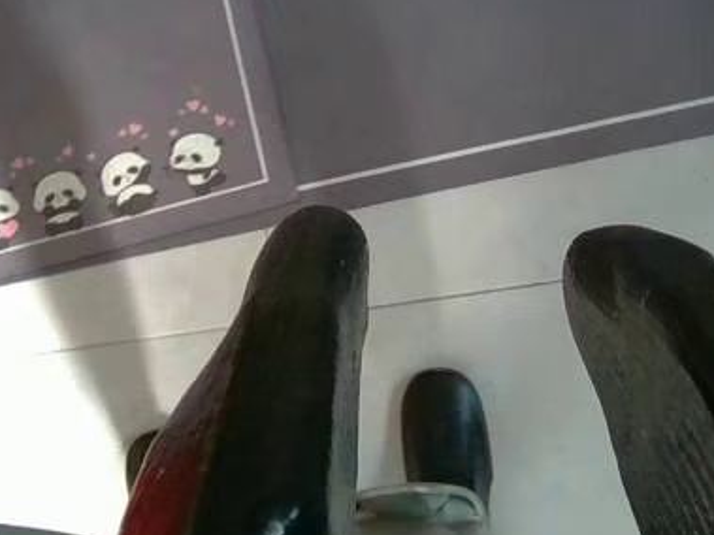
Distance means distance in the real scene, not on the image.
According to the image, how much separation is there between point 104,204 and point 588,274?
25.11 inches

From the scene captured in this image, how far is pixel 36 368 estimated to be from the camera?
0.698 meters

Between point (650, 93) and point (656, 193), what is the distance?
0.269ft

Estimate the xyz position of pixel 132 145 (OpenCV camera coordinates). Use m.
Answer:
(-0.198, -0.108, 0.669)

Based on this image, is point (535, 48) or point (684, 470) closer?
point (684, 470)

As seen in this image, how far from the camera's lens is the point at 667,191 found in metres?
0.609

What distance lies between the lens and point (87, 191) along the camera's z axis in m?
0.678

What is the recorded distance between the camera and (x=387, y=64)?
0.634 metres

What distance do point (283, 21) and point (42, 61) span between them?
0.226 m

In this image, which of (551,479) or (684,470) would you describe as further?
(551,479)

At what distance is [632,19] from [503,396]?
32.9 cm

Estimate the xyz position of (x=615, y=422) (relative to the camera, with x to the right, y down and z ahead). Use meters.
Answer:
(0.031, 0.019, 0.091)

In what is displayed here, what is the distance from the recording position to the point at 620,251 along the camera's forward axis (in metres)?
0.086

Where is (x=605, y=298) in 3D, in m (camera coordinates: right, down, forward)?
(0.029, 0.004, 0.087)

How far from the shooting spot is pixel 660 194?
0.610m

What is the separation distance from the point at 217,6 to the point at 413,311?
316mm

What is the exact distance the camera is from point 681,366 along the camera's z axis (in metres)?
0.069

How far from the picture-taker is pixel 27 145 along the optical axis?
68.6 centimetres

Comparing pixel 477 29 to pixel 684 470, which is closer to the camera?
pixel 684 470

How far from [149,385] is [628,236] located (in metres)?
0.638

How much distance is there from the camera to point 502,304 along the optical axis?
0.630 metres
